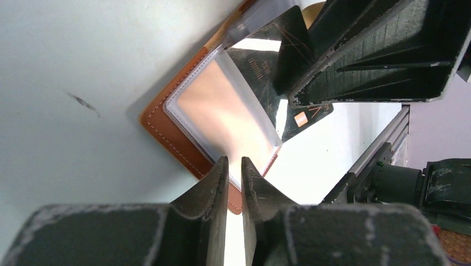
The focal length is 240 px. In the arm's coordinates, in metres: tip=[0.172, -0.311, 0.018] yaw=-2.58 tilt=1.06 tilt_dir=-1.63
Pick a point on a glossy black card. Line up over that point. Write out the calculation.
Glossy black card: at (272, 56)
Spot straight below the gripper: (218, 159)
Error right in the picture ≈ 0.023 m
Error up in the picture ≈ 0.066 m
Picture right, in the arm's axes = (cos(yaw), sin(yaw)) = (cos(-2.58), sin(-2.58)) = (-0.846, -0.533)
Picture up, in the arm's axes = (-sin(yaw), cos(yaw)) = (0.533, -0.846)
Move = error right × picture right + error up × picture up = 0.023 × (-0.846, -0.533) + 0.066 × (0.533, -0.846) = (0.016, -0.068) m
New position = tip + move = (0.172, -0.311) + (0.016, -0.068) = (0.188, -0.379) m
Distance to move = √(0.016² + (-0.068)²) = 0.070 m
Lined up before the move (within 0.02 m)? 0.070 ≥ 0.02, so no
